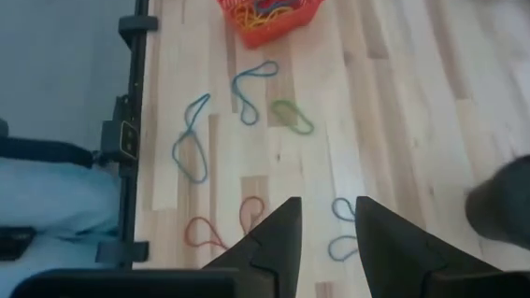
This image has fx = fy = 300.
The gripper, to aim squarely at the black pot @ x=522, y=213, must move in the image down.
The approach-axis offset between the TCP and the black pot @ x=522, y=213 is 223 millimetres.
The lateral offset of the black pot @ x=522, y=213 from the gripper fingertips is 258 millimetres right.
